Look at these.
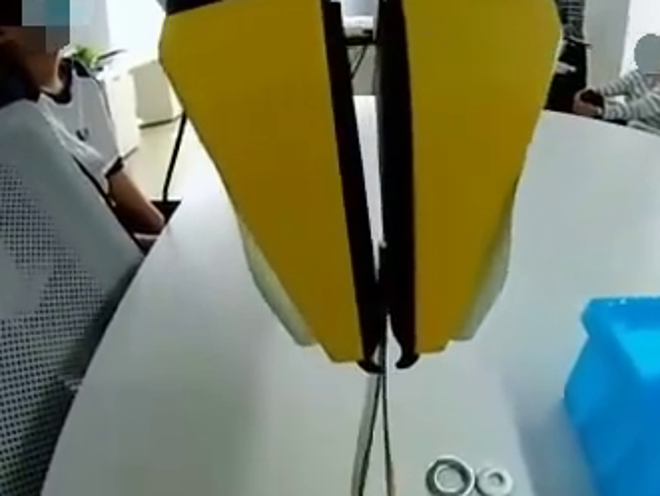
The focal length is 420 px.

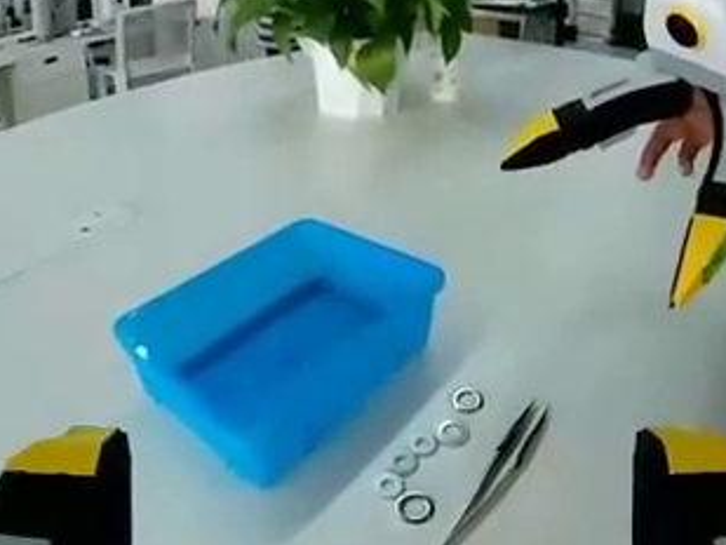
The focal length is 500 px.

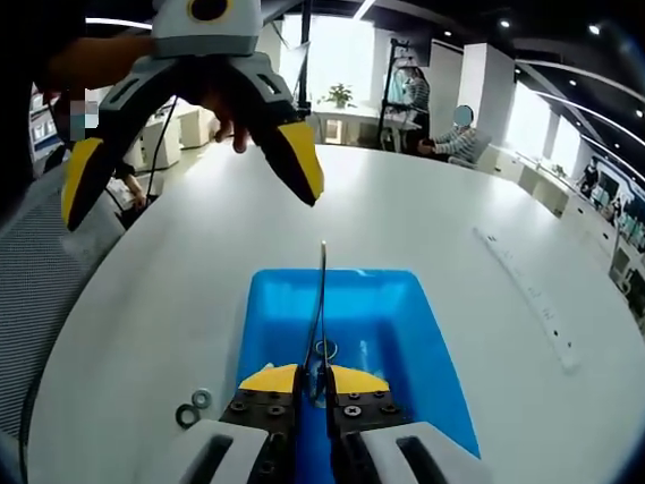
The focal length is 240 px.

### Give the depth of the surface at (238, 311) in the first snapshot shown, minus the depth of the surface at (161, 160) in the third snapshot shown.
-241.7 cm

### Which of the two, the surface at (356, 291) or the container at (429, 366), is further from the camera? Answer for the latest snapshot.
The surface at (356, 291)

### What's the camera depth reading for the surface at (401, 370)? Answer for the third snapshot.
15.4 cm

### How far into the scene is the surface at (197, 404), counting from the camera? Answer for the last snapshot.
12.2 cm

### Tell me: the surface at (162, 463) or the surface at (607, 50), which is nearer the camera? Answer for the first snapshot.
The surface at (162, 463)

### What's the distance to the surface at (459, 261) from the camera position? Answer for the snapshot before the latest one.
40.8 cm

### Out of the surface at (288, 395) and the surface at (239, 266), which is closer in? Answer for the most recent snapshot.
The surface at (288, 395)

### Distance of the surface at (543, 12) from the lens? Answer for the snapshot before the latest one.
166.1 cm

